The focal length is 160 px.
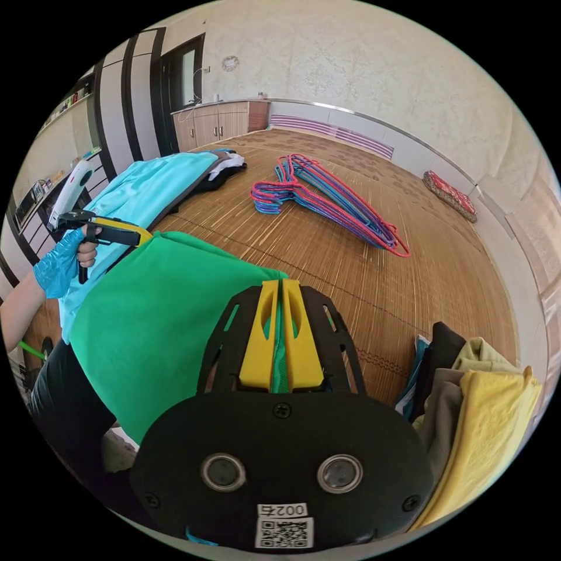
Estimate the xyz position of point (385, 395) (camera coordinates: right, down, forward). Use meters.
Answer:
(0.143, 0.154, 0.171)

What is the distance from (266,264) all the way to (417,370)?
295 millimetres

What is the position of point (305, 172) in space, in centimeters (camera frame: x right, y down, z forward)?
(7.2, -35.1, 44.0)

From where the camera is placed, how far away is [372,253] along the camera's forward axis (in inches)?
12.47

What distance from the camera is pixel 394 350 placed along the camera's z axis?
20.8 cm

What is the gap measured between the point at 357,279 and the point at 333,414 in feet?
0.859

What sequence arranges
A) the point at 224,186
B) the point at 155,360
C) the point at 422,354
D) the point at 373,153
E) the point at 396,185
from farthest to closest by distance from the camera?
1. the point at 373,153
2. the point at 396,185
3. the point at 224,186
4. the point at 422,354
5. the point at 155,360

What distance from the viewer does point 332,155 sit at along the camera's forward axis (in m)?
0.739

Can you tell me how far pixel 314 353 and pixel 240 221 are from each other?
311mm

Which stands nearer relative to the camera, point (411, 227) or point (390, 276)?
point (390, 276)

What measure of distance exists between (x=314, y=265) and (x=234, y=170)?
403 mm

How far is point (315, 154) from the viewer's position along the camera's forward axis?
70.4 centimetres

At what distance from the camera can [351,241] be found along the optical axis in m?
0.327

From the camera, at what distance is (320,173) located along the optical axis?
1.301 ft

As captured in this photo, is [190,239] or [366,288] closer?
[190,239]

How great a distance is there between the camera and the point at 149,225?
0.266m

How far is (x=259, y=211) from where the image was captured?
337 millimetres

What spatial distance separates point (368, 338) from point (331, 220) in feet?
0.886

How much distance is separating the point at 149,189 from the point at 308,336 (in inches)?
18.49

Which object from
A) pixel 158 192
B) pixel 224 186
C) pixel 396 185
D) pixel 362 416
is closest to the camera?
pixel 362 416

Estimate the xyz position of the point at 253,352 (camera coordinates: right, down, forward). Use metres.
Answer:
(-0.013, 0.030, 0.070)

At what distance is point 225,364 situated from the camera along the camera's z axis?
63 millimetres

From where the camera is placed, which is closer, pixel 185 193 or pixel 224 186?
pixel 185 193
